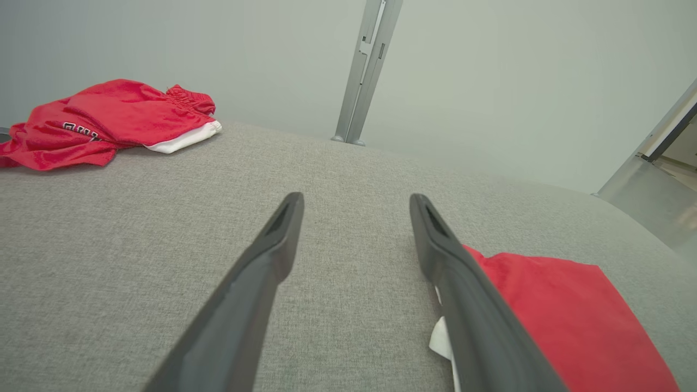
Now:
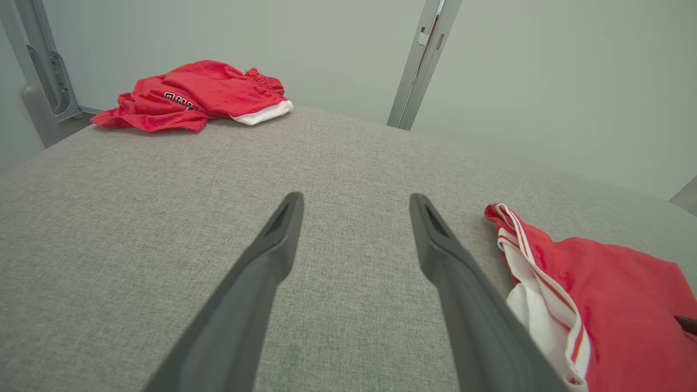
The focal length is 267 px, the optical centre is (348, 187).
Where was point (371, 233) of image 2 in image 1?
[297, 272]
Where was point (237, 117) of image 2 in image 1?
[152, 146]
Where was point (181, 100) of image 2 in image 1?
[83, 130]
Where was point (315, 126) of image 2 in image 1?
[246, 148]
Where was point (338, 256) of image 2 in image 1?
hidden
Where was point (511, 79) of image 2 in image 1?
[450, 86]
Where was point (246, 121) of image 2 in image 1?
[163, 149]
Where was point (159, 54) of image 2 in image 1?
[79, 66]
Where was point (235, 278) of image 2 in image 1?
on the gripper
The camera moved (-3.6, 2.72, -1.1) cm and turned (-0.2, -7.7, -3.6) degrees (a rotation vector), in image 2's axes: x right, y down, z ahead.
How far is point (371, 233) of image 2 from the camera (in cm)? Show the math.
Match in image 1: (297, 272)
Lens distortion: small
Corrected for the turn = (297, 272) rotated by (0.2, 7.7, 3.6) degrees = (328, 267)
Shift in x = 328 - 371 = -43 px
Pixels from centre = 328 - 348 = -20 px
Depth = (focal length * move right - pixels from centre * move ahead) / shift = (267 * (-3.6) - (-20) * (-1.1)) / (-43) = (-961.2 - 22) / (-43) = -983.2 / (-43) = 22.9 cm
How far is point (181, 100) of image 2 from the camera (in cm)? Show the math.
Match in image 1: (83, 130)
Lens distortion: too large to triangulate
Estimated depth ≈ 31.1 cm
